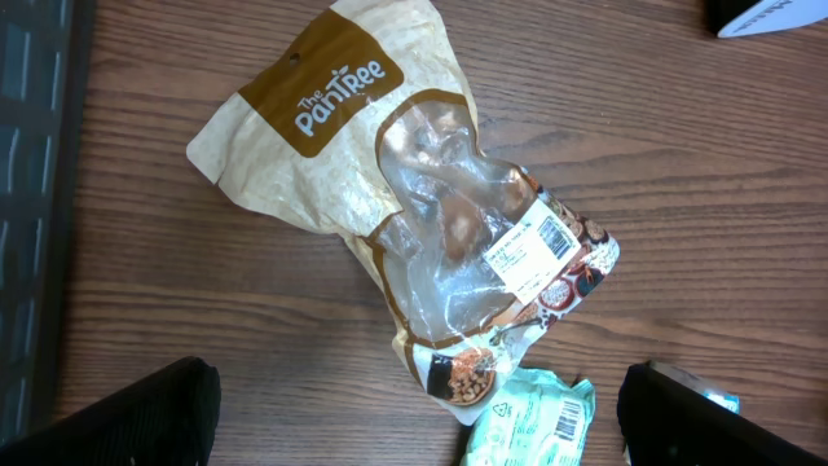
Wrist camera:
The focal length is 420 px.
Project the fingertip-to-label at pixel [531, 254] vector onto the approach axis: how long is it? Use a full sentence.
Looking down the gripper's axis, the fingertips are behind the label at pixel [531, 254] by 5 in.
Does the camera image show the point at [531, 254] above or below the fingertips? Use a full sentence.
The point at [531, 254] appears above the fingertips in the camera image.
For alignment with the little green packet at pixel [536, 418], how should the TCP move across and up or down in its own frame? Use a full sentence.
It's 3 in right and 6 in down in the gripper's frame.
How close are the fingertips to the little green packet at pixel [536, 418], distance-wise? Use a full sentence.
From the end effector fingertips to the little green packet at pixel [536, 418] it is 8 in.
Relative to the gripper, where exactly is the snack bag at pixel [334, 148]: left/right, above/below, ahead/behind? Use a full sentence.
In the tool frame, the snack bag at pixel [334, 148] is offset from the fingertips by 1 in left, 1 in up and 5 in forward.
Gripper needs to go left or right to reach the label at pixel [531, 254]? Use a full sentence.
For alignment with the label at pixel [531, 254], the direction of travel is right.
